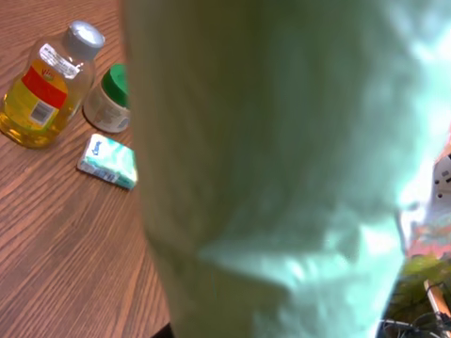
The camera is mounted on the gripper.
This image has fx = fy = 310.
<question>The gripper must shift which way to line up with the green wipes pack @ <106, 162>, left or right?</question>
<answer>Left</answer>
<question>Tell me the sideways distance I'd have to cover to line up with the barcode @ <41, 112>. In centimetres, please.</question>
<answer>Left: 24.5cm</answer>
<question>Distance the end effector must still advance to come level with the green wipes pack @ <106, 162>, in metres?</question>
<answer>Approximately 0.286m</answer>
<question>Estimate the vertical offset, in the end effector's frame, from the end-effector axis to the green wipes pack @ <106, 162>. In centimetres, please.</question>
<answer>Down: 9.3cm</answer>
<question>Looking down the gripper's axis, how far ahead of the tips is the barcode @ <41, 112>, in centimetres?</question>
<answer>Approximately 24.7cm</answer>
